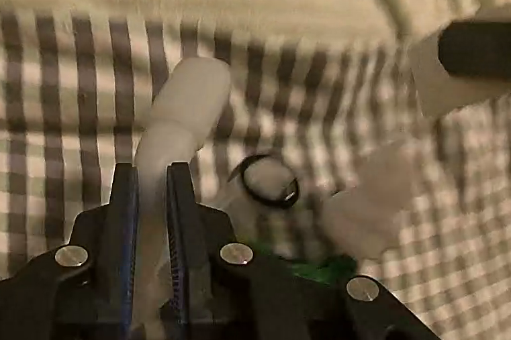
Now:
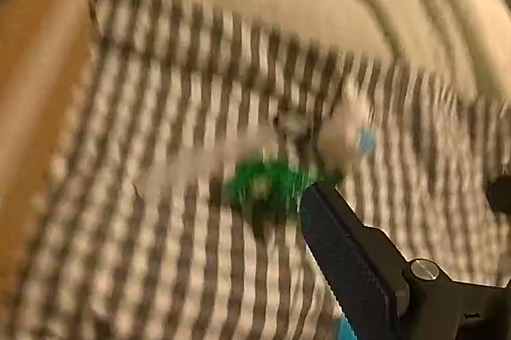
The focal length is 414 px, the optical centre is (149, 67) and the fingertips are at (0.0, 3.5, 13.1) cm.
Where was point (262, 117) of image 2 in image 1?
[221, 177]
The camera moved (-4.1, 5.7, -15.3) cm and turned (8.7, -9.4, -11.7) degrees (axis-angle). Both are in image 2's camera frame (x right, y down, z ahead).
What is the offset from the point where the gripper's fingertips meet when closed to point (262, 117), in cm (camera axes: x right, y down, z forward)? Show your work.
In image 1: (221, 177)
Lens distortion: small
Corrected for the turn = (221, 177) rotated by (-8.7, 9.4, 11.7) degrees = (266, 275)
Shift in y = 275 - 117 = 158 px
Pixels from centre = 275 - 67 = 208 px
Depth = (focal length · move down - pixels from centre · move ahead) / shift = (414 · 5.7 - 208 · (-15.3)) / 158 = (2359.8 - (-3182.4)) / 158 = 5542.2 / 158 = 35.1 cm
Right of the camera ≈ 9.9 cm
Down from the camera ≈ 4.3 cm
Offset = (right, down, depth) - fingertips = (9.9, 4.3, 35.1) - (0.0, 3.5, 13.1) = (9.9, 0.8, 22.0) cm
Between the fingers? no
